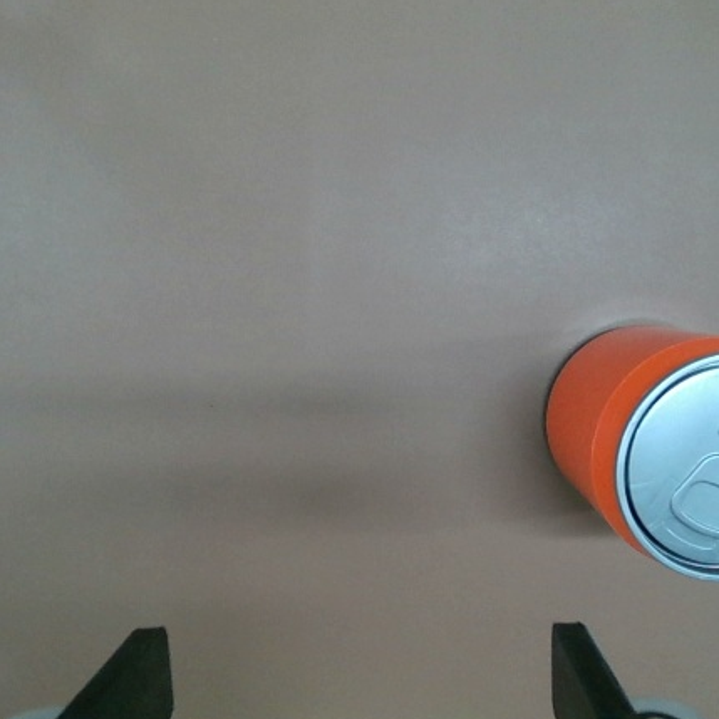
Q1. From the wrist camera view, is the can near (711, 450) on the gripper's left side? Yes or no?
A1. no

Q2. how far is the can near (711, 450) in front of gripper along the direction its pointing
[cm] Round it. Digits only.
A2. 27

